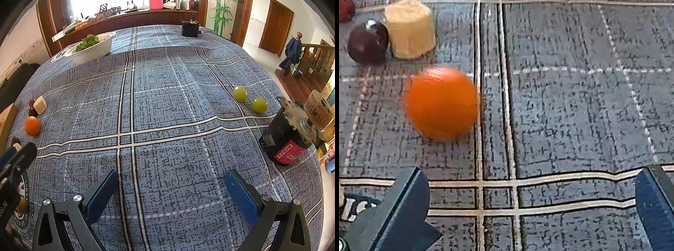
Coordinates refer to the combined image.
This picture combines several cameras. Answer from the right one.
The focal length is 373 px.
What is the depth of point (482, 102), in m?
0.20
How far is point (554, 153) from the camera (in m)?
0.18
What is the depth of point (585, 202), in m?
0.16
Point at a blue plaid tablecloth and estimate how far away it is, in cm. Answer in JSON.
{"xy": [670, 53], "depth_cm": 23.4}
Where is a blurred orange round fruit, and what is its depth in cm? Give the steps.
Location: (441, 102)
Edge pixels: (403, 103), (479, 103)
Size in pixels = 479 - 403 = 76 px
Actual size ≈ 3.6 cm
Distance from the camera = focal length × actual size / size in pixels = 373 × 3.6 / 76 = 17.7 cm
